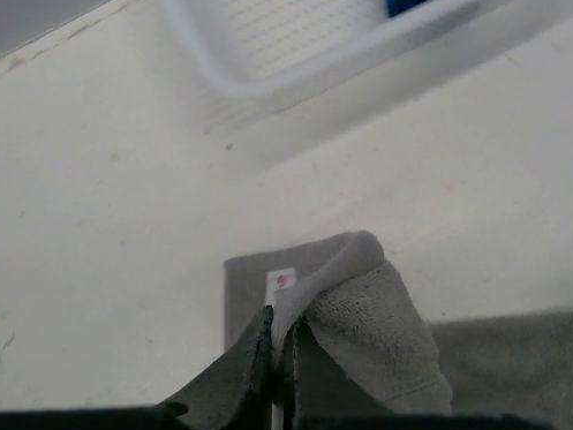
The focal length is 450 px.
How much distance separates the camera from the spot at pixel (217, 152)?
~41.8cm.
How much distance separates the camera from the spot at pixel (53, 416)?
~3.4cm.
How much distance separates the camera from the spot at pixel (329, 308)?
~13.3cm.
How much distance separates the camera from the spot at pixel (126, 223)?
~40.9cm.
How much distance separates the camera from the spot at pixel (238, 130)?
~42.1cm.
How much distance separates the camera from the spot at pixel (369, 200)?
~39.1cm.
